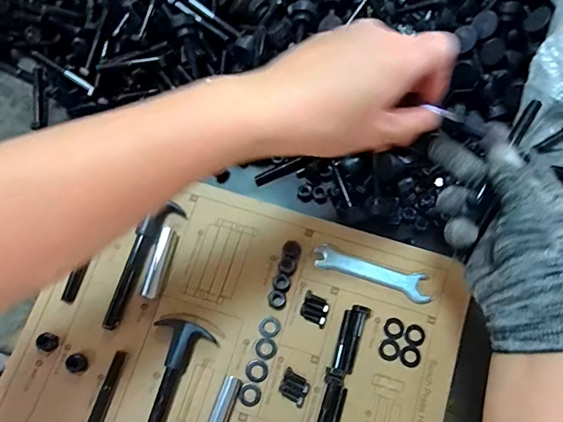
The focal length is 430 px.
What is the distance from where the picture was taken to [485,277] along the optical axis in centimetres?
29.3

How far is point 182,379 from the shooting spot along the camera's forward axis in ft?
1.188

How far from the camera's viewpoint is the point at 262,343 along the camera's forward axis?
1.233ft

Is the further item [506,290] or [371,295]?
[371,295]

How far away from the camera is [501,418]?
0.883 feet

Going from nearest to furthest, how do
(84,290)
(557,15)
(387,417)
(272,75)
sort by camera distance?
(272,75)
(387,417)
(84,290)
(557,15)

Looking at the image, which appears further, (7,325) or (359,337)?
(7,325)

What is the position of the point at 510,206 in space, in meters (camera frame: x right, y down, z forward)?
(0.152, -0.002, 0.283)

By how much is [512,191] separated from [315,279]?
0.182m

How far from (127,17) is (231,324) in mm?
340

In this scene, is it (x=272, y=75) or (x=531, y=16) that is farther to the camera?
(x=531, y=16)

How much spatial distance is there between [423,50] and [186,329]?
277 mm

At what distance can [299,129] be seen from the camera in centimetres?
25.2

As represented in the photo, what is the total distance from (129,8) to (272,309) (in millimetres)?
326

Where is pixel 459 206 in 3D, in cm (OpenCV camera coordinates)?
(13.5, -0.2, 32.6)

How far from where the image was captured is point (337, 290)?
393 millimetres

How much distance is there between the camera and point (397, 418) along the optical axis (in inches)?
13.90

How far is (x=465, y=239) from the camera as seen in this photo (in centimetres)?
30.5

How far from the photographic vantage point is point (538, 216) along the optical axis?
10.49 inches

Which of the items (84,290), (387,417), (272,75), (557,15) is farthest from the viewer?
(557,15)

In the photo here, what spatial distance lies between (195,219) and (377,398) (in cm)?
23.8

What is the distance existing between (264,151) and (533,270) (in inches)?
7.08

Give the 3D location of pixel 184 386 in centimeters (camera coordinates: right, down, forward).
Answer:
(-8.5, 15.6, 36.0)
